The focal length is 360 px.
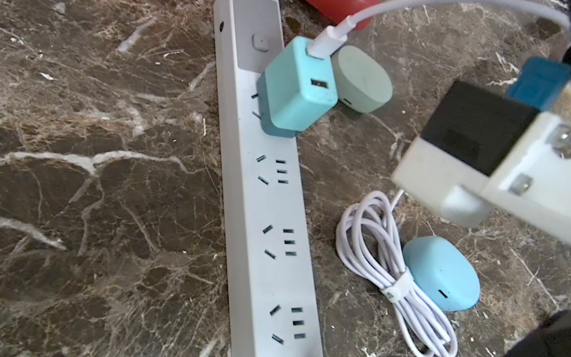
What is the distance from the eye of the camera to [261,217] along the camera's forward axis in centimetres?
21.5

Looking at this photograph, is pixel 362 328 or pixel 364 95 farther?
pixel 364 95

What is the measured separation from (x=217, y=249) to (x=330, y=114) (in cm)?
15.5

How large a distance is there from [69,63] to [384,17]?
13.00 inches

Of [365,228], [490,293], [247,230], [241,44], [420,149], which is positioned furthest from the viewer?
[490,293]

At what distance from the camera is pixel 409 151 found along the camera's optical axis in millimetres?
161

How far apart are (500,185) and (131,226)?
0.174 meters

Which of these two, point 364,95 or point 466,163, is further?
point 364,95

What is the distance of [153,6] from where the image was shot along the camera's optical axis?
254 millimetres

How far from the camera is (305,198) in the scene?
0.917 ft

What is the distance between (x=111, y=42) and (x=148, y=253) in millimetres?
135

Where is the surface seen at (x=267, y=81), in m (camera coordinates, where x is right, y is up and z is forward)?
(-0.013, 0.057, 0.229)

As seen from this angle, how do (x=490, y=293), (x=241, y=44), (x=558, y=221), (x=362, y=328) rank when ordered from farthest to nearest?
(x=490, y=293) → (x=362, y=328) → (x=241, y=44) → (x=558, y=221)

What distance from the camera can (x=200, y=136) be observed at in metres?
0.244

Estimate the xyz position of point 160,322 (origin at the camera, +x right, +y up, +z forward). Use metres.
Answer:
(-0.070, -0.075, 0.194)

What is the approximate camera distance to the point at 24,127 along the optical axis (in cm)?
18.2

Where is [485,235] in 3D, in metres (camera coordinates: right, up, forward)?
(0.183, -0.050, 0.386)

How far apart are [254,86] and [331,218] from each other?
0.361ft

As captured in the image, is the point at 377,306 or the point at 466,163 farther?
the point at 377,306

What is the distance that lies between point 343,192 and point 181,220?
0.137 meters

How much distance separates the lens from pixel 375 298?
287 mm

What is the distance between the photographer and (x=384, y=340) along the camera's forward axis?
10.99 inches

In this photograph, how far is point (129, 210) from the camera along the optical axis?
0.202m
